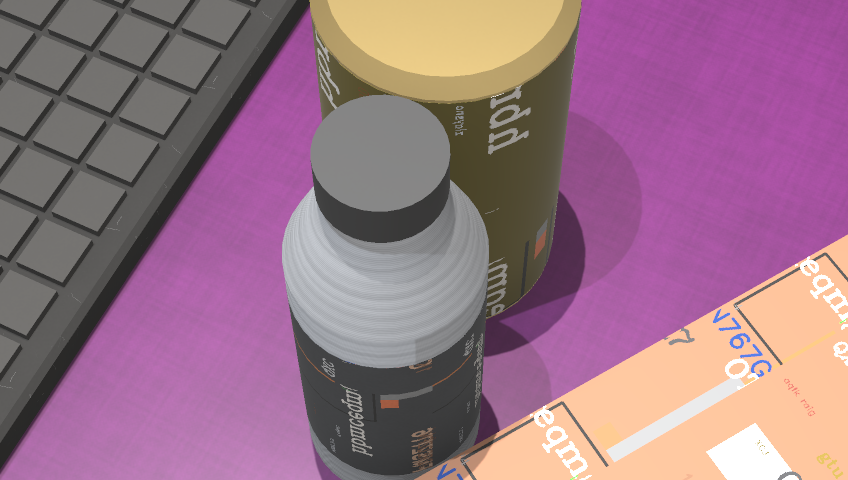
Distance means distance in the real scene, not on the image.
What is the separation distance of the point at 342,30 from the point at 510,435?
125mm

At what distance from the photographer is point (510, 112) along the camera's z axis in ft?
1.269

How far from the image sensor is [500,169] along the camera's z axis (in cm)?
40.7

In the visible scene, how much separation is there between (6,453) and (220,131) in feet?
0.397

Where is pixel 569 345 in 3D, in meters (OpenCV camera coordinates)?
(0.043, 0.031, 0.476)

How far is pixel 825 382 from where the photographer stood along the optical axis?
448 millimetres

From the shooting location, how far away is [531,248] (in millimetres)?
457

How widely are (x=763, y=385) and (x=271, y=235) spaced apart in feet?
0.505

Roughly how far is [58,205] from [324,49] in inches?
5.16

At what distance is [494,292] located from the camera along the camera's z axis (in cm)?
46.3

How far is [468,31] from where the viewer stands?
0.381 metres

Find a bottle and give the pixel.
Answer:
(387,293)

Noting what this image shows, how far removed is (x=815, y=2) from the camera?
54.0cm

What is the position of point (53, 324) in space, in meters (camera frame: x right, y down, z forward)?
(-0.106, 0.024, 0.465)

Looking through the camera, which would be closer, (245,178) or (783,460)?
(783,460)

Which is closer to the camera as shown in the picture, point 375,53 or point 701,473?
point 375,53

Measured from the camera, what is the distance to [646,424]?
1.450 feet

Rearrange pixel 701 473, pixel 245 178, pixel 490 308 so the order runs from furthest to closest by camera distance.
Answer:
pixel 245 178 > pixel 490 308 > pixel 701 473
